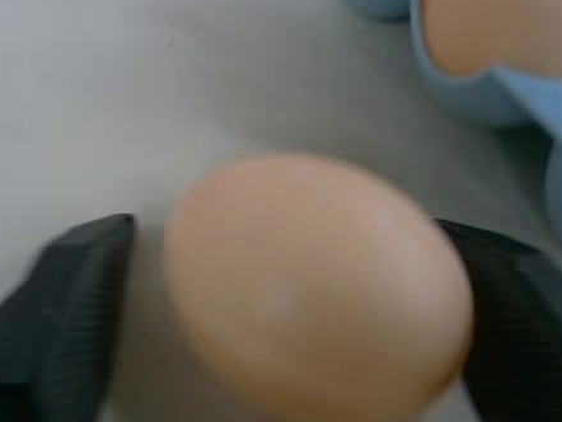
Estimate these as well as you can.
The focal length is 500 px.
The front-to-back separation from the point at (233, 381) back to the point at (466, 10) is 25 mm.
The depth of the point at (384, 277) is 67 mm.
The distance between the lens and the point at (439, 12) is 98 mm.
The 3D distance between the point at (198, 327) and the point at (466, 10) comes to 75 mm.
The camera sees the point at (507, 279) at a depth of 74 mm.
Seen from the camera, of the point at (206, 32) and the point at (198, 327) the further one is the point at (206, 32).
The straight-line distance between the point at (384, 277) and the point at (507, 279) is 20 mm.
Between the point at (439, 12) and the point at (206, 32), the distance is 65 mm.
